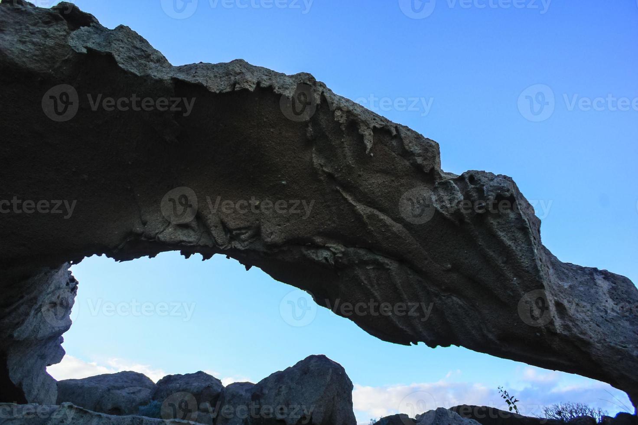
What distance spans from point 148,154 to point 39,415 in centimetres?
239

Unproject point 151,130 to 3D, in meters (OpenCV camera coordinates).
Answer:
(-1.58, -0.77, 4.52)

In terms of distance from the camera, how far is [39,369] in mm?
5992

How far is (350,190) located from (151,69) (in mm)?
2130

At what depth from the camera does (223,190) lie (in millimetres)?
4770

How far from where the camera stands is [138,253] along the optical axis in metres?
4.98

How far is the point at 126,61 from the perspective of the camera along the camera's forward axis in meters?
4.18

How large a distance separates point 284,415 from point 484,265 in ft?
8.66

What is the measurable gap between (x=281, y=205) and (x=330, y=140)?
80 centimetres

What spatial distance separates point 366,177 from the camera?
4645 millimetres

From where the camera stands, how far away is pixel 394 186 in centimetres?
468

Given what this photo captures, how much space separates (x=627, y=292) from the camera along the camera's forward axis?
16.2 ft

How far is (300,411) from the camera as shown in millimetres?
5082

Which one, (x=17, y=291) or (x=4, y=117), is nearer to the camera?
(x=4, y=117)

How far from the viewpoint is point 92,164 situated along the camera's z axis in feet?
15.0

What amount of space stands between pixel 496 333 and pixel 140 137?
389 centimetres

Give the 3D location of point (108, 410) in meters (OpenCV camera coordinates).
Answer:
(-2.69, 2.53, 6.11)

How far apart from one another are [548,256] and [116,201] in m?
4.51

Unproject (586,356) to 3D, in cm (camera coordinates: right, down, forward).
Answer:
(251, 135, 447)
